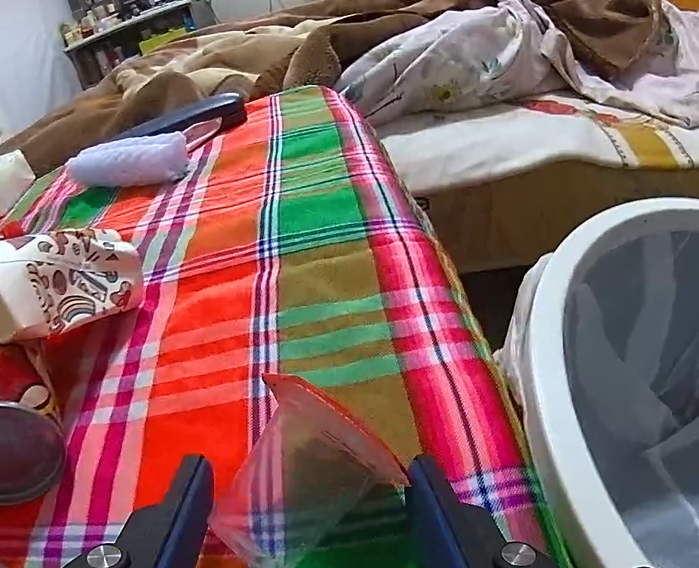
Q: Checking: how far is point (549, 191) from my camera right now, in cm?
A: 54.3 centimeters
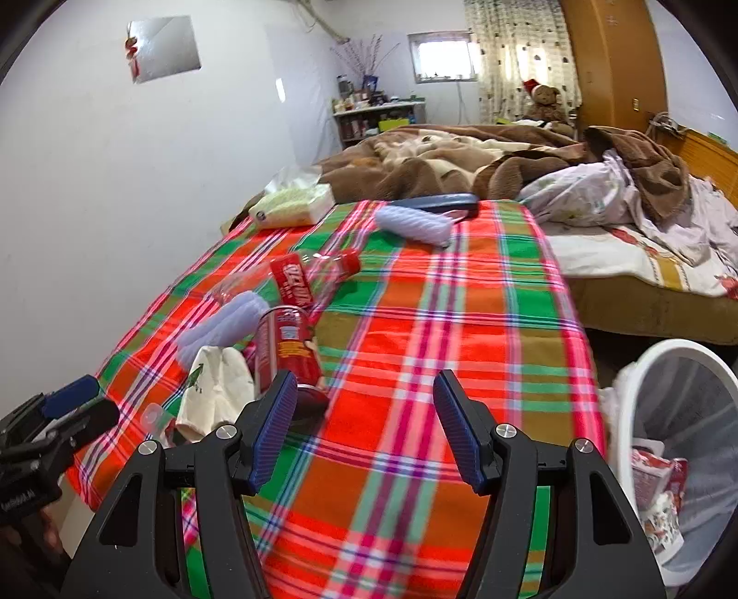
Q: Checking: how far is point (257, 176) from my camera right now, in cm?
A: 144.0 centimeters
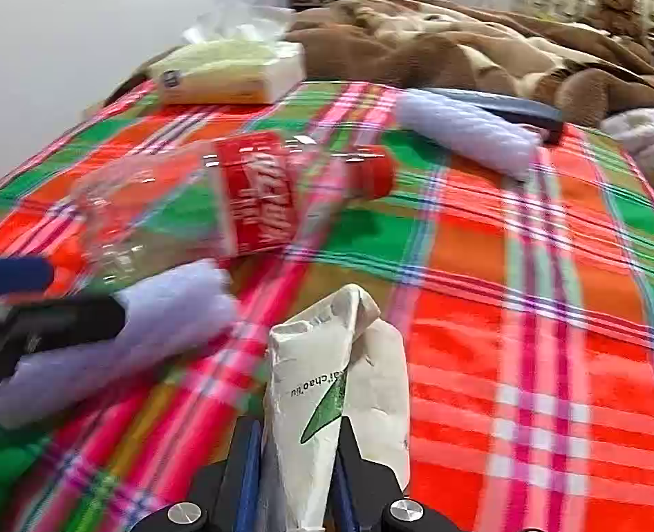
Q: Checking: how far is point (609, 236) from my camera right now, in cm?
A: 23.2 centimeters
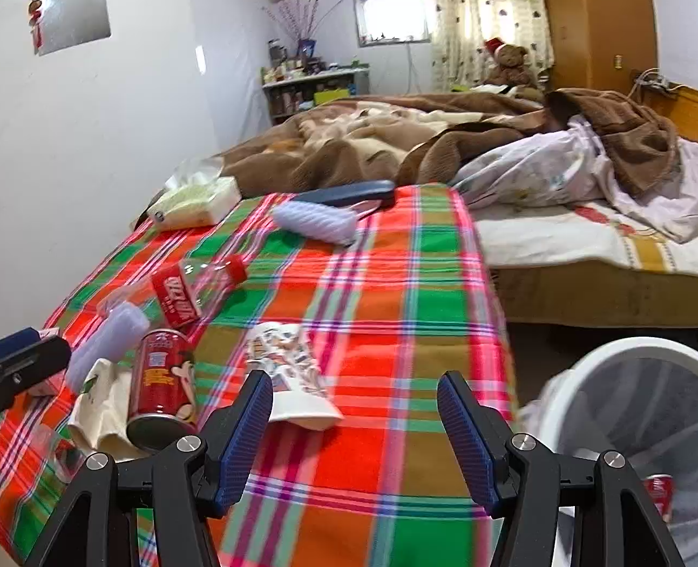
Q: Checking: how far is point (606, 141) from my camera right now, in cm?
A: 60.9 centimeters
